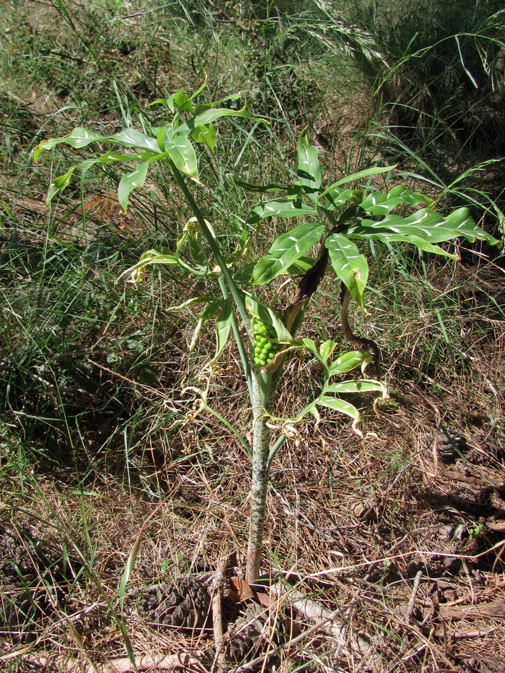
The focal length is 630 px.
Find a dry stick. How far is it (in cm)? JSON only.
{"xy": [321, 615], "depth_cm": 106.6}
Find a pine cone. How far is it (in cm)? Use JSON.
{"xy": [185, 605], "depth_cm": 107.4}
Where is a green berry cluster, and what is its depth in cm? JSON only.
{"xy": [264, 343], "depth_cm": 84.6}
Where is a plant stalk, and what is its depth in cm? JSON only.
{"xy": [260, 470], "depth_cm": 98.0}
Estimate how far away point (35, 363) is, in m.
1.298
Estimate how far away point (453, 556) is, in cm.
116.1
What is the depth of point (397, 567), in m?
1.175
